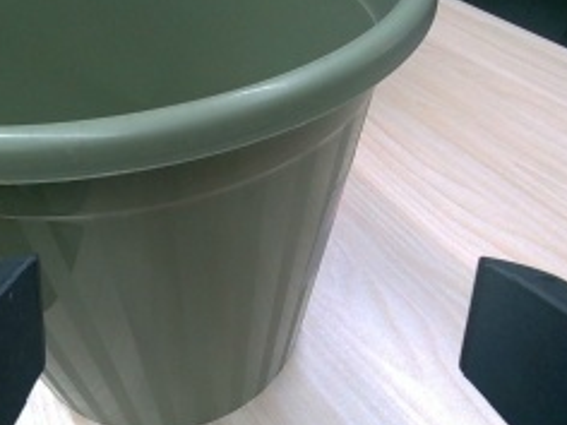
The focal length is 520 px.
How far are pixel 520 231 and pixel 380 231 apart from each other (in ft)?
0.299

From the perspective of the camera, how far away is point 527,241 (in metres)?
0.369

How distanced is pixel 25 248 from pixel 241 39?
6.86 inches

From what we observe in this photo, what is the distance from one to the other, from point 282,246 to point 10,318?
0.114 metres

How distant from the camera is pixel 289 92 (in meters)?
0.120

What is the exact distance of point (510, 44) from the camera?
56.1 cm

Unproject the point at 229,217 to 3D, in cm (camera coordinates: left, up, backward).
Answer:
(1.6, -0.1, -15.1)

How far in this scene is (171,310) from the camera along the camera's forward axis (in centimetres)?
17.5

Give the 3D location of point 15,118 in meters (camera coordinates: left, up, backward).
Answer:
(0.139, 0.049, -0.255)

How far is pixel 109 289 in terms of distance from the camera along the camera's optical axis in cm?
15.8

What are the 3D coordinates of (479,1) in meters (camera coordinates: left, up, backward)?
(-0.578, 0.637, -1.719)

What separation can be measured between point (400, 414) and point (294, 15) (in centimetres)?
20.4

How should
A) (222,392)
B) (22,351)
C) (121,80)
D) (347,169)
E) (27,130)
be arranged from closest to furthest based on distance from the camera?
(22,351)
(27,130)
(347,169)
(222,392)
(121,80)

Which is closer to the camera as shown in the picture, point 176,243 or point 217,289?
point 176,243

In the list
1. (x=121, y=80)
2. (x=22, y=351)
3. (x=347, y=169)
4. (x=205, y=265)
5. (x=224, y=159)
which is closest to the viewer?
(x=22, y=351)

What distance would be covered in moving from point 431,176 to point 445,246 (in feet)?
0.228

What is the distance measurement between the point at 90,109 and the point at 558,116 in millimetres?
381

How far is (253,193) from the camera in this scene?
5.86 inches

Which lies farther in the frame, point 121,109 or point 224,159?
point 121,109

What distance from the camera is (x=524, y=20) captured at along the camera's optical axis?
1.679 metres

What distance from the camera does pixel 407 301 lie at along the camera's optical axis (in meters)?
0.327

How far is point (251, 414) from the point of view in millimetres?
267

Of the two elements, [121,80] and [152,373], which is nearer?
[152,373]
